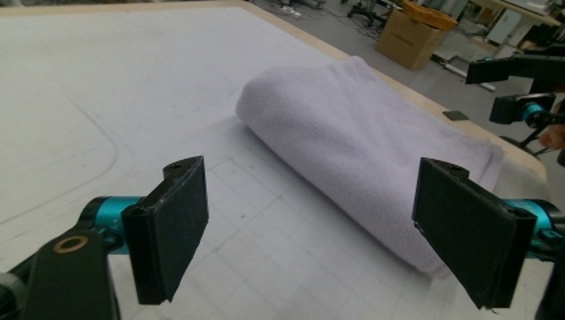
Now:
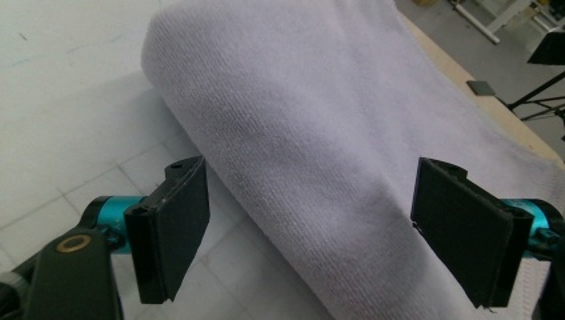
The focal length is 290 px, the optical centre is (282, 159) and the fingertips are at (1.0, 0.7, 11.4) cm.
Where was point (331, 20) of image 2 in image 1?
[329, 78]
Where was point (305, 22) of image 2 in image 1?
[315, 79]
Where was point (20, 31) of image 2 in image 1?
[173, 104]
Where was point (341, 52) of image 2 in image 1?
[338, 92]
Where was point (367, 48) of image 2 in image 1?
[352, 90]
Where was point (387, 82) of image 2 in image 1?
[368, 106]
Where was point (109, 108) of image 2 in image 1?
[220, 133]
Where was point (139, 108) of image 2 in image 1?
[234, 132]
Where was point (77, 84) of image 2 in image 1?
[202, 125]
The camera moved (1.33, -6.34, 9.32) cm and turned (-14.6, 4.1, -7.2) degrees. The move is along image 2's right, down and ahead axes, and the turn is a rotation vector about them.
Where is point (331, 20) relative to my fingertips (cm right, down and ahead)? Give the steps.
Same point in image 1: (329, 78)
Lens distortion: small
With the camera's turn undone = (329, 78) rotated by (14.6, -4.1, 7.2) degrees = (328, -2)
Shift in y = -2 - 20 = -22 px
Pixels from centre = -2 - 159 = -161 px
Depth = (focal length × move down - pixels from centre × move ahead) / shift = (290 × (-6.34) - (-161) × 9.32) / (-22) = (-1838.6 - (-1500.52)) / (-22) = -338.08 / (-22) = 15.4 cm
Right of the camera = (x - centre x) × depth / focal length = (331 - 282) × 15.4 / 290 = 2.6 cm
Down from the camera = (y - centre y) × depth / focal length = (20 - 159) × 15.4 / 290 = -7.4 cm
From the fingertips = (right, down, depth) - fingertips = (2.6, -7.4, 15.4) - (1.0, 0.7, 11.4) = (1.6, -8.1, 4.0) cm
Would the fingertips close on that exact spot? no
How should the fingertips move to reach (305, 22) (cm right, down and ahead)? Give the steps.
Same point in image 1: (315, 79)
Lens distortion: small
With the camera's turn undone = (315, 79) rotated by (14.6, -4.1, 7.2) degrees = (312, -3)
Shift in y = -3 - 22 = -25 px
Pixels from centre = -3 - 159 = -162 px
Depth = (focal length × move down - pixels from centre × move ahead) / shift = (290 × (-6.34) - (-162) × 9.32) / (-25) = (-1838.6 - (-1509.84)) / (-25) = -328.76 / (-25) = 13.2 cm
Right of the camera = (x - centre x) × depth / focal length = (305 - 282) × 13.2 / 290 = 1.0 cm
Down from the camera = (y - centre y) × depth / focal length = (22 - 159) × 13.2 / 290 = -6.2 cm
From the fingertips = (right, down, depth) - fingertips = (1.0, -6.2, 13.2) - (1.0, 0.7, 11.4) = (0.0, -6.9, 1.8) cm
Would the fingertips close on that exact spot? no
